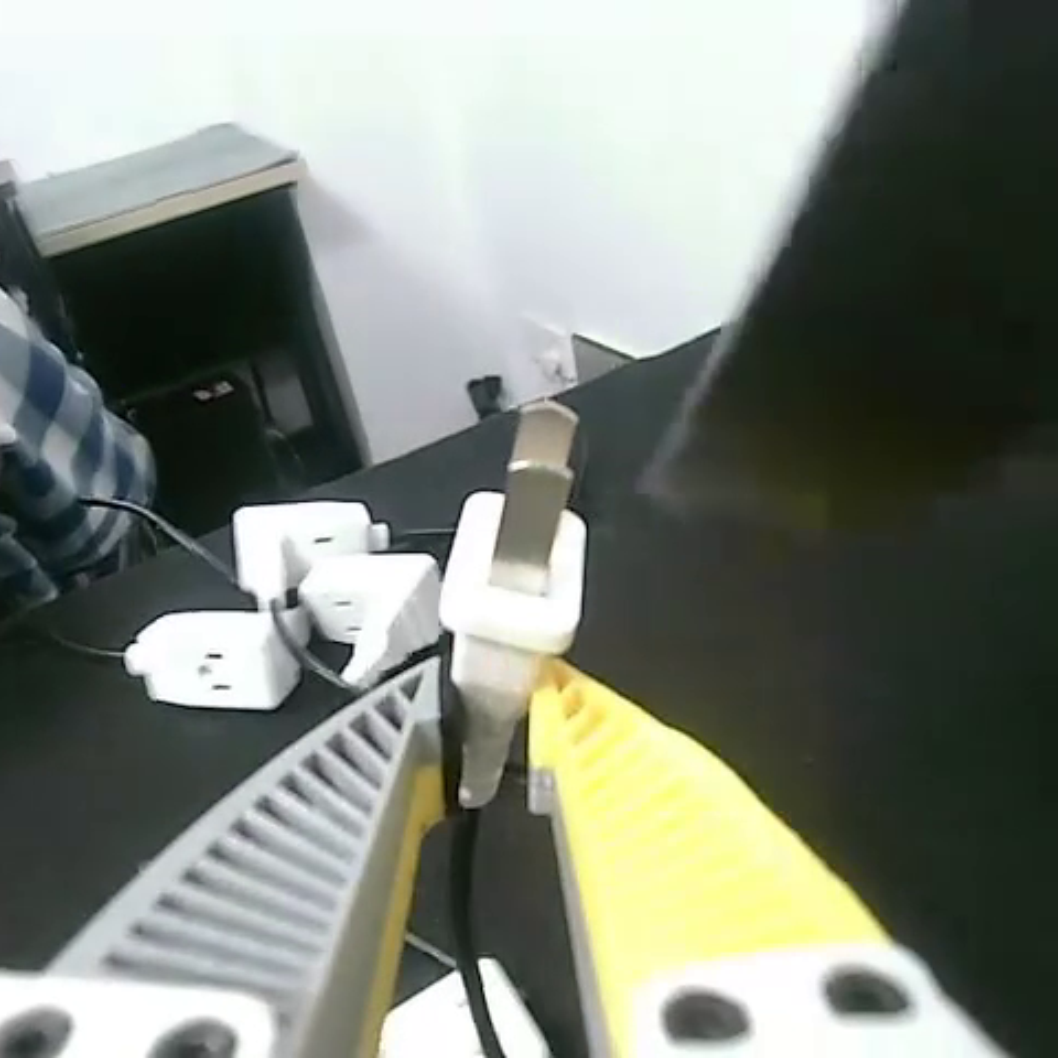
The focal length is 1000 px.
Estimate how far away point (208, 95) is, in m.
1.419
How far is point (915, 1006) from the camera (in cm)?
7.2
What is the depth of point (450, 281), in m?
1.568
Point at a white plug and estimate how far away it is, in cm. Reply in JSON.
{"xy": [203, 660], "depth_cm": 34.6}
